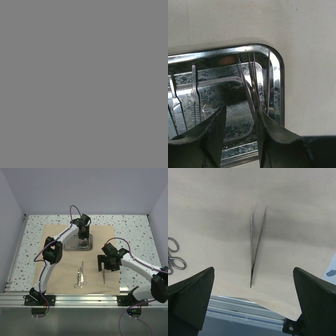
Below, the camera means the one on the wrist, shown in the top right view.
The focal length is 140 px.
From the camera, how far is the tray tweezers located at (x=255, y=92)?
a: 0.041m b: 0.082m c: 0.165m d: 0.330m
c
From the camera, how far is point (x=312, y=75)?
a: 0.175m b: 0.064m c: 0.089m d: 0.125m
a
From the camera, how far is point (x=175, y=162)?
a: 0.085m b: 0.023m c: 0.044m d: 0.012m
c
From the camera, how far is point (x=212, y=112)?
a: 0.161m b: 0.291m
a
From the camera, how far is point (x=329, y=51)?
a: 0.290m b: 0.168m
b
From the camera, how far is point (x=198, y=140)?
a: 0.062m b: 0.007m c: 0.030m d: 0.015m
a
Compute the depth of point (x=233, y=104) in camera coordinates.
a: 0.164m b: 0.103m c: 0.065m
a
